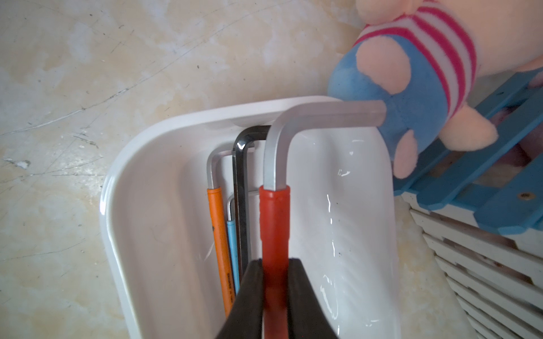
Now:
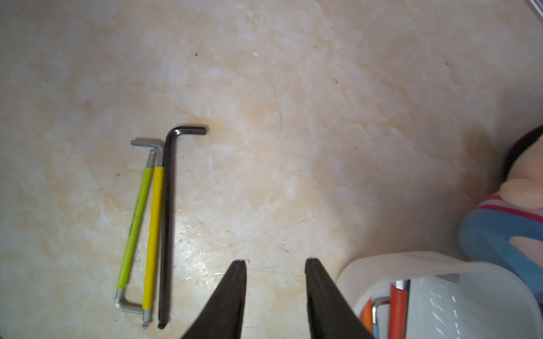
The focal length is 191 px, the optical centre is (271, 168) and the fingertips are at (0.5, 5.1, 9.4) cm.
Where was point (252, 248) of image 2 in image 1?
[31, 142]
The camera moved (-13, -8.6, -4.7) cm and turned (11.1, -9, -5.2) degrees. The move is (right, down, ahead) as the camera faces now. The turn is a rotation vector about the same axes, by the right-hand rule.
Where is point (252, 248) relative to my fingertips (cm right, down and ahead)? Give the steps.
Match in image 1: (31, 142)
Lens distortion: small
Without the rotation = (31, 142) rotated by (-11.1, 9, 5.2) degrees = (100, 164)
Disparity in x = 100 - 252 = -152 px
Pixels from centre = 100 - 271 = -171 px
Depth = (focal length * move right - pixels from centre * move ahead) / disparity = (191 * (-13) - (-171) * (-4.7)) / (-152) = (-2483 - 803.7) / (-152) = -3286.7 / (-152) = 21.6 cm
Right of the camera ~ -2.1 cm
Down from the camera ~ 8.5 cm
From the fingertips = (right, down, depth) - fingertips = (-2.1, 8.5, 21.6) - (0.5, 5.1, 9.4) = (-2.6, 3.4, 12.2) cm
Is that point where the fingertips would close? no
